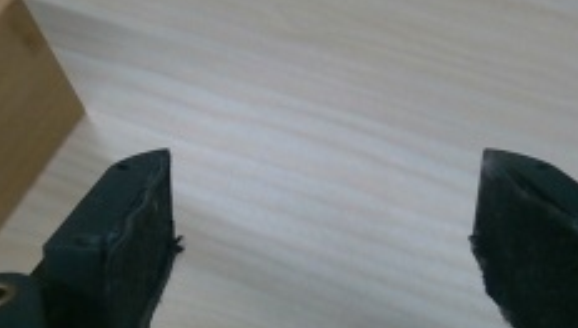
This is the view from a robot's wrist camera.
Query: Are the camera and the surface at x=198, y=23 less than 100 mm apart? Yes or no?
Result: no
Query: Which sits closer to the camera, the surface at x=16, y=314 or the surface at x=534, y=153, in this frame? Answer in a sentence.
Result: From the camera's viewpoint, the closer of the surface at x=16, y=314 and the surface at x=534, y=153 is the surface at x=16, y=314.
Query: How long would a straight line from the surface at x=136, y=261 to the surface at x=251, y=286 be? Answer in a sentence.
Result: The actual distance between the surface at x=136, y=261 and the surface at x=251, y=286 is close to 136 mm.
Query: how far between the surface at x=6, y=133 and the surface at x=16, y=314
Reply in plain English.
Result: Straight-line distance, the surface at x=6, y=133 to the surface at x=16, y=314: 169 mm.
